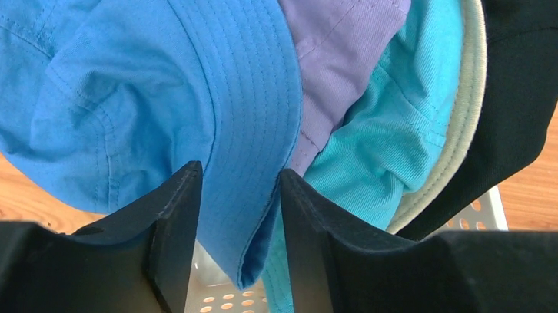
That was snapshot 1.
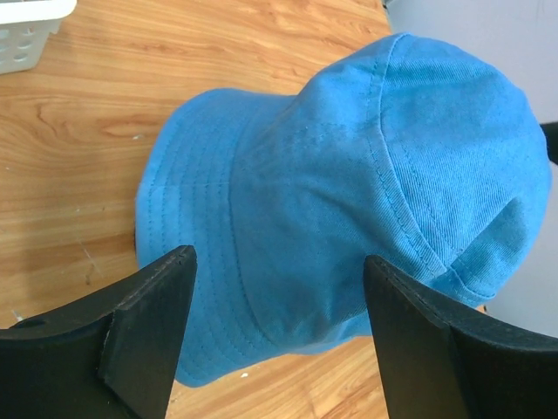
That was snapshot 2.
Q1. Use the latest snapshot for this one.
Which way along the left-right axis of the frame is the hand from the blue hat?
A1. left

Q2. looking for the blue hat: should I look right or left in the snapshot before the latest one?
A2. left

